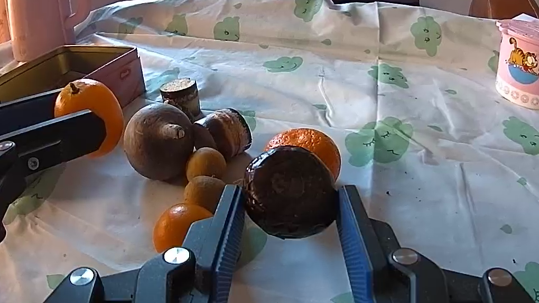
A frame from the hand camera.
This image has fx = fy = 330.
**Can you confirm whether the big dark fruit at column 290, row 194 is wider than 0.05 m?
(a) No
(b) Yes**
(a) No

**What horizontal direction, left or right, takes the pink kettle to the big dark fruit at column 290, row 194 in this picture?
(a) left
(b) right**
(b) right

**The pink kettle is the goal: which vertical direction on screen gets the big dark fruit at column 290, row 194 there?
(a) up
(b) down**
(a) up

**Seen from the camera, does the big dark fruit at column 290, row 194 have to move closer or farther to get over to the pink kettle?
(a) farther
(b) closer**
(a) farther

